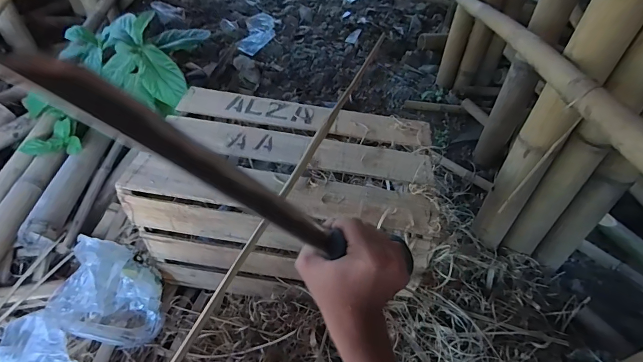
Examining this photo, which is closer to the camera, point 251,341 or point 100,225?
point 251,341

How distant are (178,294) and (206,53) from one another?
1256 millimetres

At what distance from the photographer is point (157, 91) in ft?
3.381

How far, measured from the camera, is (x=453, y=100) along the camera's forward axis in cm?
145.9

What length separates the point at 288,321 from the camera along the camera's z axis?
2.503 feet

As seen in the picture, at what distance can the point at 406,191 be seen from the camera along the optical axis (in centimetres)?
66.1

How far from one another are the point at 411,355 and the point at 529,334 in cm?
25.6

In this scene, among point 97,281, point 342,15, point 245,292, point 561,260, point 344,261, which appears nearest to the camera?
point 344,261

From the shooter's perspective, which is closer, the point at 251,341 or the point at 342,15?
the point at 251,341

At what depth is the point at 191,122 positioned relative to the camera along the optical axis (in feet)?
2.472

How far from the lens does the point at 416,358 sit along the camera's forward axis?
0.700 meters

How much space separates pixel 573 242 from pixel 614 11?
574mm

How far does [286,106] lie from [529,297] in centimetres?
75.0

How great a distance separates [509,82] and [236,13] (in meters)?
1.513

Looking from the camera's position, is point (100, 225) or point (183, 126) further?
point (100, 225)

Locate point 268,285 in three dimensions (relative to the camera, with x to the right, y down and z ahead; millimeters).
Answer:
(-123, 244, 803)

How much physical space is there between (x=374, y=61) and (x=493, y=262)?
1.213 metres

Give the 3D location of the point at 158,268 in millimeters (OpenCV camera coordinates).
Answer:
(-377, 203, 796)

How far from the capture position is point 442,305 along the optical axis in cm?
73.1

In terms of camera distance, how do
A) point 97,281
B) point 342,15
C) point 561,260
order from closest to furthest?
point 97,281 < point 561,260 < point 342,15

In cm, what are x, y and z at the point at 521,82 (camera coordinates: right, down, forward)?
(61.2, -30.1, 105.1)

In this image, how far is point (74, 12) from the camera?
163.7 centimetres

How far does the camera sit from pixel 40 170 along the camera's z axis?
0.968 metres
